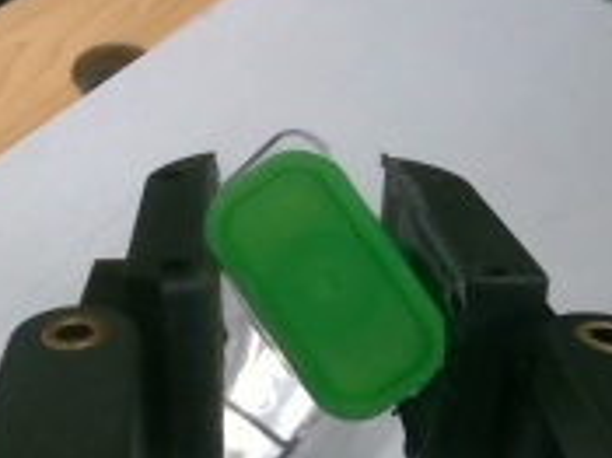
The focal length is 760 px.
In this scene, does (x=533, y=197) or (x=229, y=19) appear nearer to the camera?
(x=533, y=197)

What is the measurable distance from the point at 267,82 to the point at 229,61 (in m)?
0.024

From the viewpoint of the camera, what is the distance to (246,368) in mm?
290

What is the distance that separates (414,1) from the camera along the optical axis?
0.466m

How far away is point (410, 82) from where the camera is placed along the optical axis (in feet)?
1.375

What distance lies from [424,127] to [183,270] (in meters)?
0.327

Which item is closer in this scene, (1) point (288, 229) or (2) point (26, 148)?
(1) point (288, 229)

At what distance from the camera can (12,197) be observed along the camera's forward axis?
0.326m

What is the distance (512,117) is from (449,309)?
345 millimetres

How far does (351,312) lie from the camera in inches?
3.41

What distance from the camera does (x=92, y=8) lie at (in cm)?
44.7

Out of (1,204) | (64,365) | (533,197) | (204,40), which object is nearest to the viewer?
(64,365)

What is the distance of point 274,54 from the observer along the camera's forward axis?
41.5 cm

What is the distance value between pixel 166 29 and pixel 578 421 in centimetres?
41.1

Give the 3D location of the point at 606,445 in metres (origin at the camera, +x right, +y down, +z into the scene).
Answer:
(0.026, 0.019, 0.067)

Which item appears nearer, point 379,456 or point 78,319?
point 78,319

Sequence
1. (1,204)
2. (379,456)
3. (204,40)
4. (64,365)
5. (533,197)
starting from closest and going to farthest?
1. (64,365)
2. (379,456)
3. (1,204)
4. (533,197)
5. (204,40)

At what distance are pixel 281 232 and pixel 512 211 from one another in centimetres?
30.3

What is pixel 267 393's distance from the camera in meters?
0.285

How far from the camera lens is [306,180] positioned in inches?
3.47

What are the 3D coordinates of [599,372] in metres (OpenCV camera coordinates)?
(0.029, 0.014, 0.076)

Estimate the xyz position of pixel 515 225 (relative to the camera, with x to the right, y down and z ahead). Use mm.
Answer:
(98, -1, 367)

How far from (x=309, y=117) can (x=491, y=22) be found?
0.145 metres
